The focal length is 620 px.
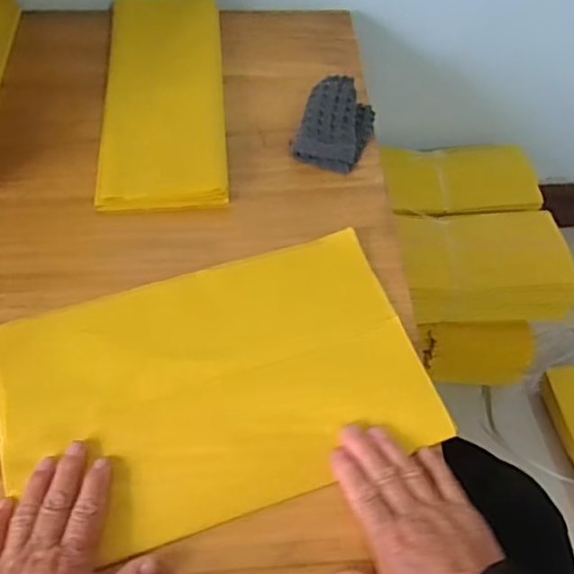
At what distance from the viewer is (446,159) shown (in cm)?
90.5

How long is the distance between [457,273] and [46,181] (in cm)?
50.9

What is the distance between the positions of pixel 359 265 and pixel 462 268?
31.8cm

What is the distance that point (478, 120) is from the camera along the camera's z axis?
3.866 ft

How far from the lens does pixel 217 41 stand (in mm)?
706

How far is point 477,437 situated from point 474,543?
588 mm

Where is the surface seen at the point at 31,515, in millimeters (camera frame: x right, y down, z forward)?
(-169, 151, 408)

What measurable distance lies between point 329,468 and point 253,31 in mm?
548

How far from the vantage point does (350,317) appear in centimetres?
51.4

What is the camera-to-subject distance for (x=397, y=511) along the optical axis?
1.340 feet

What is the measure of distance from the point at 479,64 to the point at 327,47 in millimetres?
504

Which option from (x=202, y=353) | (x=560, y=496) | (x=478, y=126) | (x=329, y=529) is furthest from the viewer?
(x=478, y=126)

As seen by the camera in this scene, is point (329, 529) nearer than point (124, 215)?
Yes

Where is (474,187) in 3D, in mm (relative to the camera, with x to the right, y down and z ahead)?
(274, -144, 900)

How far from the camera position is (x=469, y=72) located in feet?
3.759

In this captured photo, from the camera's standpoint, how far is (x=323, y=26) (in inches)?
30.53

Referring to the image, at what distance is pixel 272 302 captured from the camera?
522 millimetres

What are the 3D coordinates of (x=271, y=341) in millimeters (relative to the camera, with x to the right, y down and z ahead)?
(-12, 45, 503)

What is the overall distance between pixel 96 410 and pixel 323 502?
0.181m

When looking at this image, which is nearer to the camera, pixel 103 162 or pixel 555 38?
pixel 103 162

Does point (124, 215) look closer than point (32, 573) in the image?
No

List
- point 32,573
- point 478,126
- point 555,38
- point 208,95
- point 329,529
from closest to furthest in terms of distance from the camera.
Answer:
point 32,573, point 329,529, point 208,95, point 555,38, point 478,126

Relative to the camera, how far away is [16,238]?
567 millimetres
